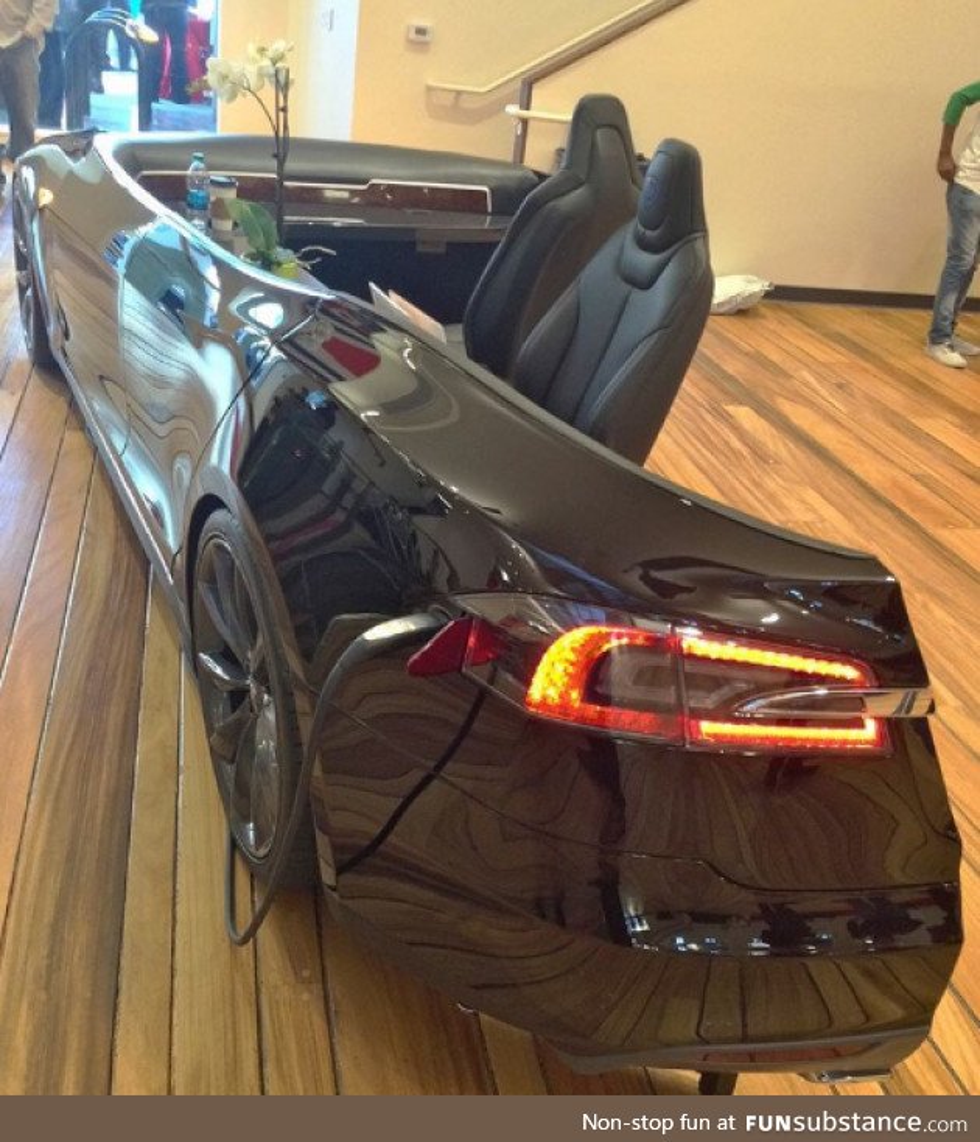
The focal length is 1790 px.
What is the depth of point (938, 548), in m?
5.676
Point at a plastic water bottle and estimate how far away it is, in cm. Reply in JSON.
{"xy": [198, 192], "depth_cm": 445.9}
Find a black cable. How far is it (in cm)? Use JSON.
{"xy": [305, 774], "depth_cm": 299.0}
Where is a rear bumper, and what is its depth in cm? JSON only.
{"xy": [649, 945], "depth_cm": 266.3}
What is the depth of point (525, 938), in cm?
274.2
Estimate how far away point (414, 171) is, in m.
5.259
